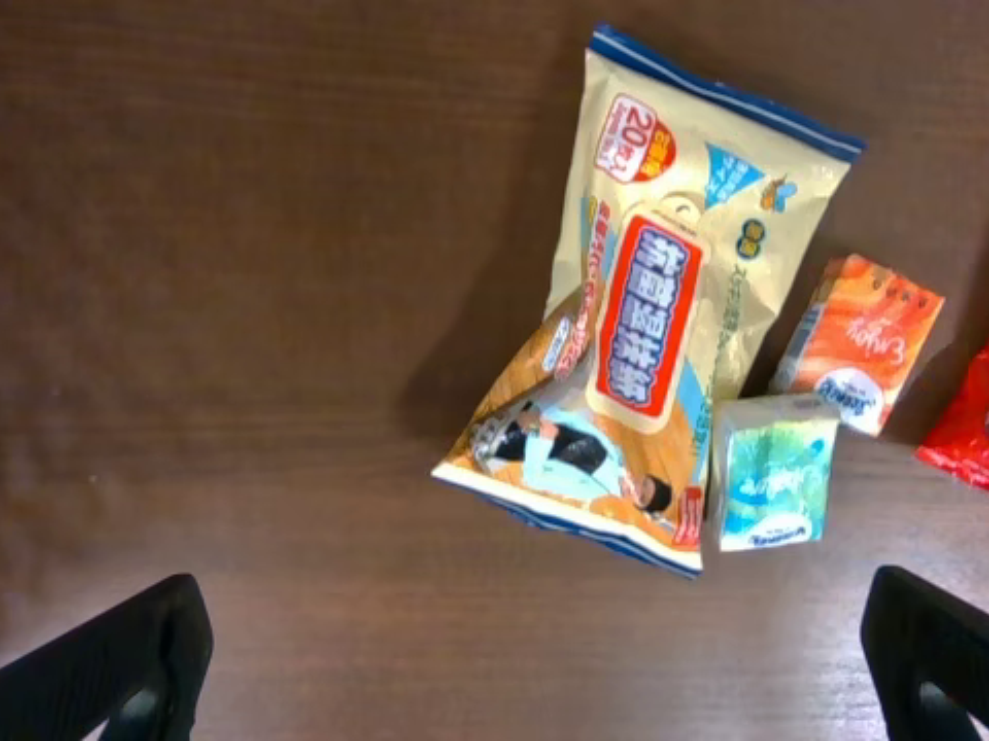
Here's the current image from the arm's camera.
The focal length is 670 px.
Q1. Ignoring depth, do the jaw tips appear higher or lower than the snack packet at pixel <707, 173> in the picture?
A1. Lower.

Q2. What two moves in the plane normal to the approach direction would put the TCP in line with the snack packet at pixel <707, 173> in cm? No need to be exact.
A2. right: 8, up: 2

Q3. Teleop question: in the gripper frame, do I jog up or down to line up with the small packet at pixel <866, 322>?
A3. down

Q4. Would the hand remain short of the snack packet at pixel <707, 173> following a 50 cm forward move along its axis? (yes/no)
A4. No.

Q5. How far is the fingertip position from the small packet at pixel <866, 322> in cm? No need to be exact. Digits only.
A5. 28

